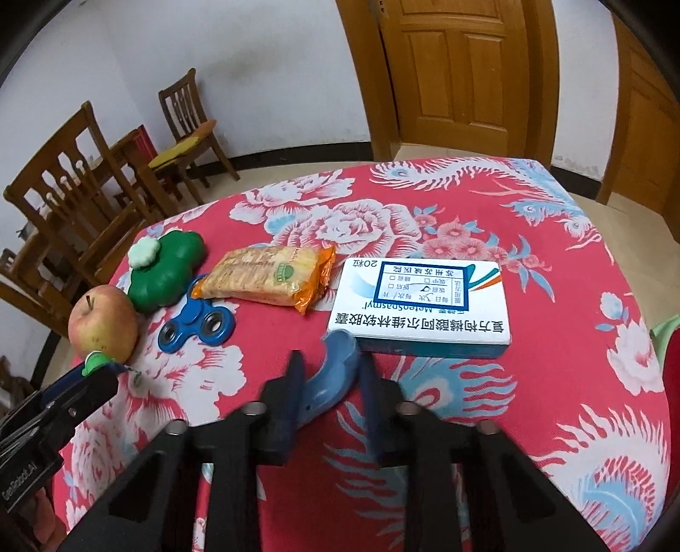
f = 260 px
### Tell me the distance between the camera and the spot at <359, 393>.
Somewhere near 12.1 centimeters.

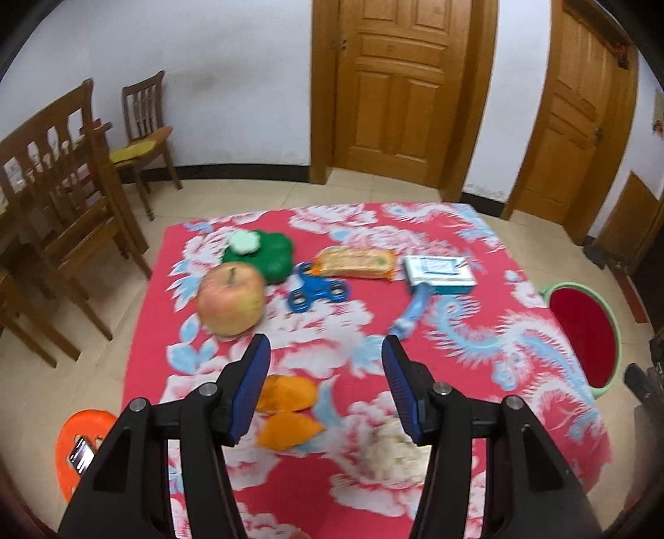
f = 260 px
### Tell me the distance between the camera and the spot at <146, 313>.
Somewhere near 26.2 centimeters.

